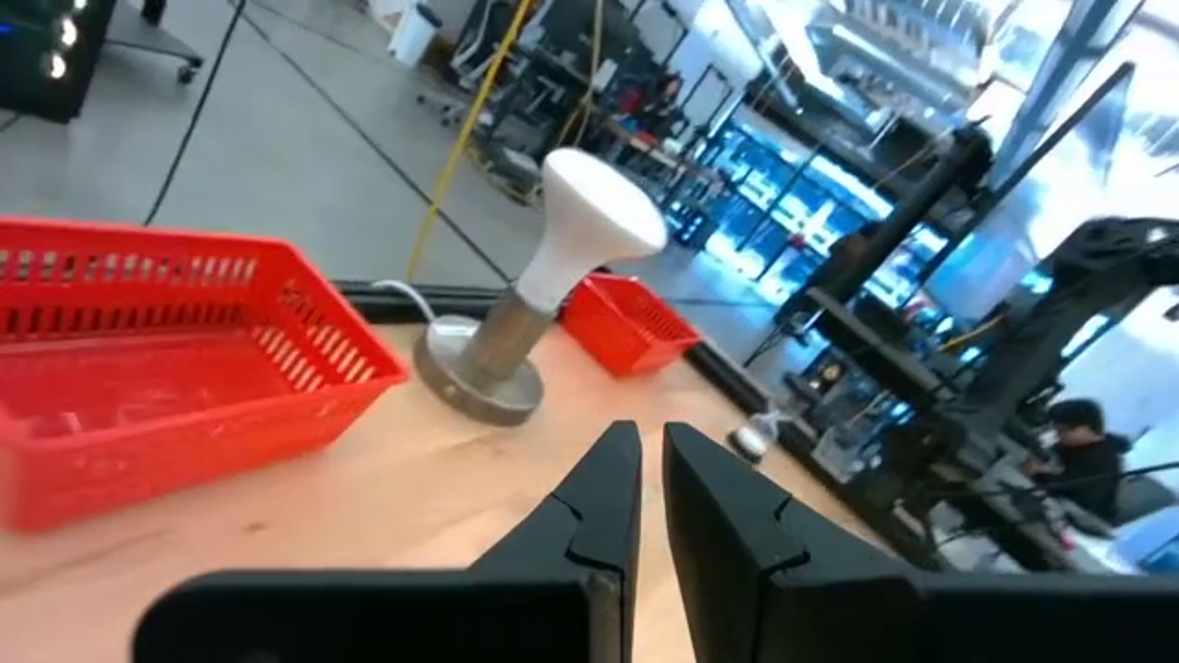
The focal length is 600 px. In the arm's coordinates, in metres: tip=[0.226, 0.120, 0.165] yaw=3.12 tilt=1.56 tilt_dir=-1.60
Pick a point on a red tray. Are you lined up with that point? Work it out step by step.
Red tray: pixel (194, 361)
Spot straight below the gripper: below the image
Gap right in the image ≈ -0.139 m
Gap up in the image ≈ 0.167 m
Image right, in the arm's axes = (cos(yaw), sin(yaw)) = (cos(3.12), sin(3.12)) = (-1.000, 0.022)
Image up, in the arm's axes = (-sin(yaw), cos(yaw)) = (-0.022, -1.000)
Move = gap right × image right + gap up × image up = -0.139 × (-1.000, 0.022) + 0.167 × (-0.022, -1.000) = (0.135, -0.170) m
New position = tip + move = (0.226, 0.120) + (0.135, -0.170) = (0.361, -0.050) m
Length of the move = √(0.135² + (-0.170)²) = 0.217 m
Lined up (within 0.02 m)? 0.217 ≥ 0.02, so no
